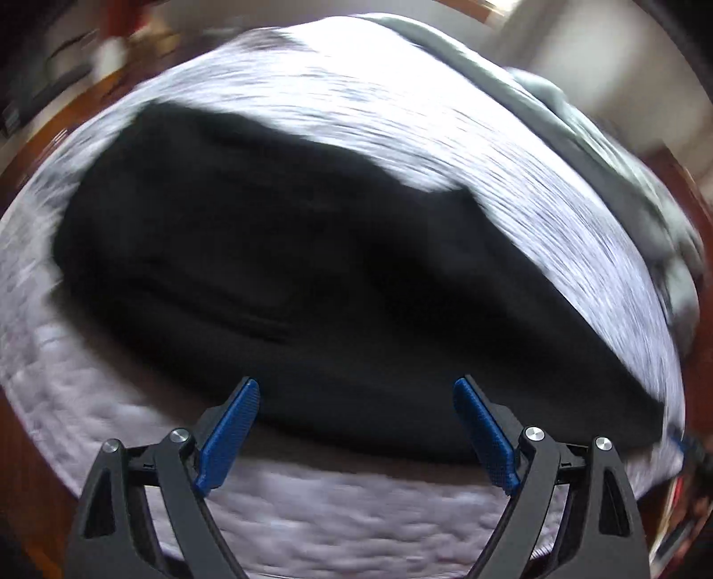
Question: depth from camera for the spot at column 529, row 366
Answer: 19.7cm.

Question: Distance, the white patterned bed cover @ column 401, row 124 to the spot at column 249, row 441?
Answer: 38.8cm.

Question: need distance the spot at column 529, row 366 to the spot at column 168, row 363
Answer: 26.3cm.

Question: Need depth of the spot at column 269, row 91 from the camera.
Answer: 27.4cm.

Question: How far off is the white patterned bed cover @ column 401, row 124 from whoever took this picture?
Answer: 31.4cm.

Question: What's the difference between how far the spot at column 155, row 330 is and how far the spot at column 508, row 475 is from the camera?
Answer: 6.6cm.

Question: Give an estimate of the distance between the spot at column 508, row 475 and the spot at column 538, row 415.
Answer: 18.1cm.

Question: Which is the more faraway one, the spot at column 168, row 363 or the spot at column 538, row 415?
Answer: The spot at column 538, row 415.

